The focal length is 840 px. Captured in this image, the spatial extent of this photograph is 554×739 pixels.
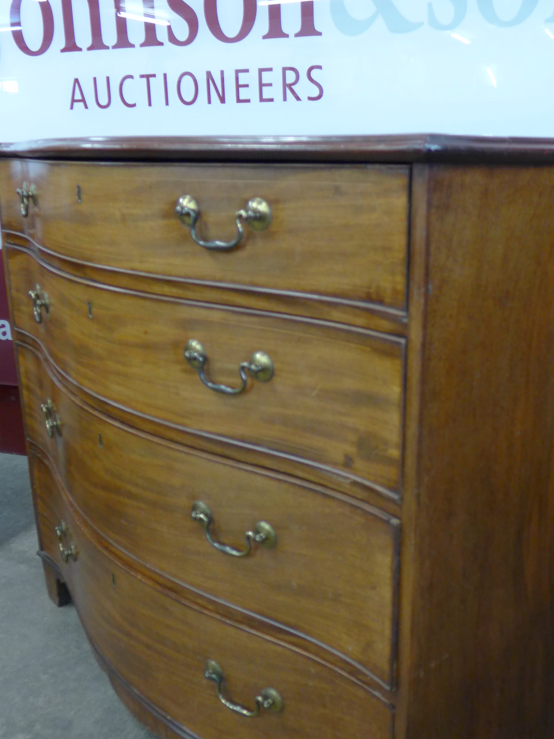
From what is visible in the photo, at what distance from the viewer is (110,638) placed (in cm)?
141

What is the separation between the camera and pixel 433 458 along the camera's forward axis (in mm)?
852

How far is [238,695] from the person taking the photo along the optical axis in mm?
1154

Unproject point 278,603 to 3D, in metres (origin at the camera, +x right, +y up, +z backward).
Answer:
(0.00, -0.30, -1.05)

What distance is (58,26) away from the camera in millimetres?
2385

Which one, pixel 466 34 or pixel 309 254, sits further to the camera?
pixel 466 34

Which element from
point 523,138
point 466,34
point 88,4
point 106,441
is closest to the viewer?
point 523,138

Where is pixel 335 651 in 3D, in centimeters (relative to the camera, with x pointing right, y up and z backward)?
(7, -34, -100)

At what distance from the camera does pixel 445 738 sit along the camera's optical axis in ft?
3.21

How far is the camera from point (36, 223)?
56.3 inches

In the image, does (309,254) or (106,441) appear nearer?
(309,254)

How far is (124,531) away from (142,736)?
43 centimetres

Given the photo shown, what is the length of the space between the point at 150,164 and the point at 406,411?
1.49ft

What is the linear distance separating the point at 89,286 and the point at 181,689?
2.02 ft

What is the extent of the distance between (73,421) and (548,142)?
0.88 metres

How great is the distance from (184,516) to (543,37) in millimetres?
1314

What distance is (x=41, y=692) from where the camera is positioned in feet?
5.25

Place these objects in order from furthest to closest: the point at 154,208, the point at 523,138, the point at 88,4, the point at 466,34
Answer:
the point at 88,4 > the point at 466,34 > the point at 154,208 > the point at 523,138

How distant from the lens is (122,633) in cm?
136

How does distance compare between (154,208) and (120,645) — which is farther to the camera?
(120,645)

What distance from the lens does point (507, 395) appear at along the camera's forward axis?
91cm

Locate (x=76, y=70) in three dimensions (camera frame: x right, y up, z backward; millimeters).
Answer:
(-538, 805, -2383)

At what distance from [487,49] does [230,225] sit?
1.17m
